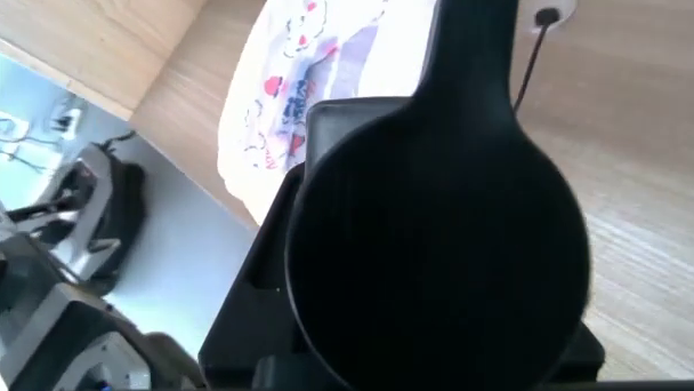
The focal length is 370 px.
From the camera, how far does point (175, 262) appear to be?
4.728ft

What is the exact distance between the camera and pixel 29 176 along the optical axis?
2.053 m

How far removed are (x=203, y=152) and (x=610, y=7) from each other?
0.541m

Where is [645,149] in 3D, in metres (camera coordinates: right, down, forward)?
(0.258, -0.040, 0.328)

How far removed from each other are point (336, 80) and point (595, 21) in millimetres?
292

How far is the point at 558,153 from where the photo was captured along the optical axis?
0.357m

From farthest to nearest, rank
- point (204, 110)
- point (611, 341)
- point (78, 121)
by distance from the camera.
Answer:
point (78, 121) > point (204, 110) > point (611, 341)

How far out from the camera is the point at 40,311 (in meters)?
0.513

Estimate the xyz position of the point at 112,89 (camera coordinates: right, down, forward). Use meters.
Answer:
(-0.422, -0.191, 0.666)

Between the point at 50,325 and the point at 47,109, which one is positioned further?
the point at 47,109

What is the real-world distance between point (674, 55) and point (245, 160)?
442 millimetres

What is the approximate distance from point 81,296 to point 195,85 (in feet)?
1.240

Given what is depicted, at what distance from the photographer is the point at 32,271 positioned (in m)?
0.565

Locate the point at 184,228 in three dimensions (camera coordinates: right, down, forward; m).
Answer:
(-0.642, 0.128, 1.477)

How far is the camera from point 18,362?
1.590 feet

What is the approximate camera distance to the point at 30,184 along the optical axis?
79.84 inches

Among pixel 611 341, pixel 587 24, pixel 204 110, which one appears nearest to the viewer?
pixel 611 341

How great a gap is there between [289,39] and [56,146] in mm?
2272

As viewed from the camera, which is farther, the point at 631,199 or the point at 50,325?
the point at 50,325

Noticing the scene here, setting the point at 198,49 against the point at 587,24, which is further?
the point at 198,49

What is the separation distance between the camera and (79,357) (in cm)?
47.1

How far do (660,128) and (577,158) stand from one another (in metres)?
0.066

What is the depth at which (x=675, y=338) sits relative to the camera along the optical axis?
285 mm
